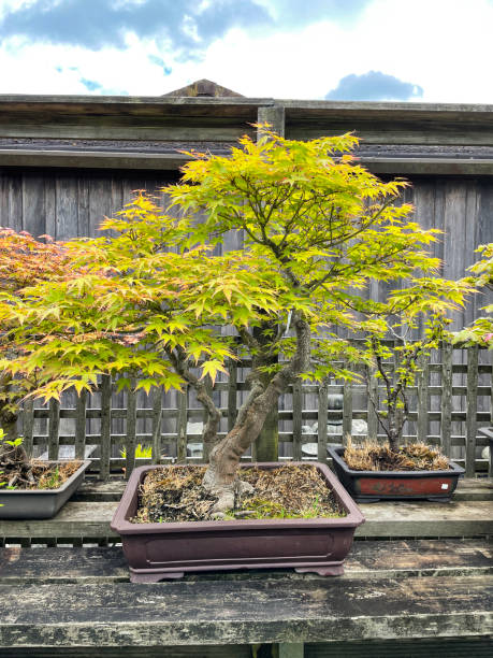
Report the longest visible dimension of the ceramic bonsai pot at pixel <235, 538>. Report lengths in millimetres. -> 458 mm.
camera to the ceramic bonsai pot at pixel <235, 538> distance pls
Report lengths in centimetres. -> 117.9 cm.
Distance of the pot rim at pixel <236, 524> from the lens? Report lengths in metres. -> 1.166 m.
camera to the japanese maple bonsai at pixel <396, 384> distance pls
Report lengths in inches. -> 65.3 in.
